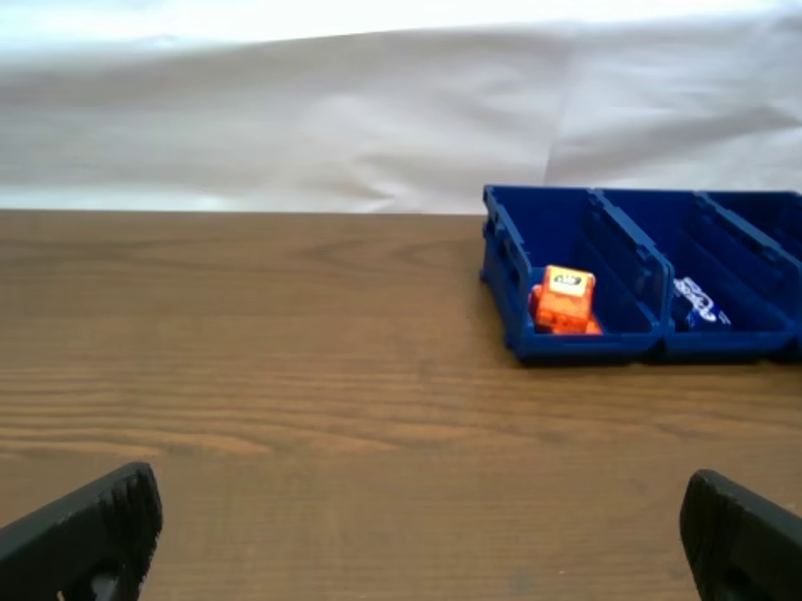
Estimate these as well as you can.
(1) what sideways move puts the gripper in line with the blue wrapper located at (697, 314)?
A. 19.6 centimeters left
B. 19.6 centimeters right
Solution: B.
(2) How far forward along the gripper's axis does the blue wrapper located at (697, 314) sit relative to the gripper's fingertips?
A. 19.0 centimeters
B. 12.0 centimeters
C. 7.7 centimeters
D. 29.8 centimeters
Solution: D.
